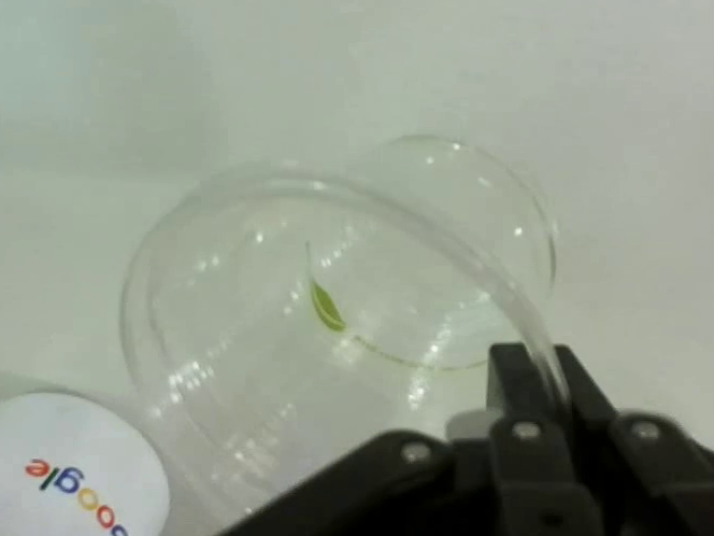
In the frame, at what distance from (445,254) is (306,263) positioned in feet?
0.16

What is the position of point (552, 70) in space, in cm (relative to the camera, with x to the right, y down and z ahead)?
(6.2, -6.2, 25.1)

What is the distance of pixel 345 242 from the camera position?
0.891ft

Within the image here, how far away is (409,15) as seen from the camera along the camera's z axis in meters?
0.25

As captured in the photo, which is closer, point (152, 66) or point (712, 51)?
point (712, 51)

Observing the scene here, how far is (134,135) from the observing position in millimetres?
277

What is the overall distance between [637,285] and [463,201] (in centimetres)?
6.9

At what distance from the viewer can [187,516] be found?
0.34 metres

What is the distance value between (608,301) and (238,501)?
16.2 cm

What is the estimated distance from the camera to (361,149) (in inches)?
10.55

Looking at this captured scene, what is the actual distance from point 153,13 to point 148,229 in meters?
0.07

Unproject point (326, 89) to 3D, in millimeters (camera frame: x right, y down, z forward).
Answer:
(-10, -58, 262)

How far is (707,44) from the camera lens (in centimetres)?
24.2

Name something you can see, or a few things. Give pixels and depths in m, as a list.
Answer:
- mug (17,513): 0.255 m

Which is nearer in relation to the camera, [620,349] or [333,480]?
[333,480]

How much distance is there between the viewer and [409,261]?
0.890 feet

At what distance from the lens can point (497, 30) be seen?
248 millimetres

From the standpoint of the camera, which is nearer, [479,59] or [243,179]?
[479,59]
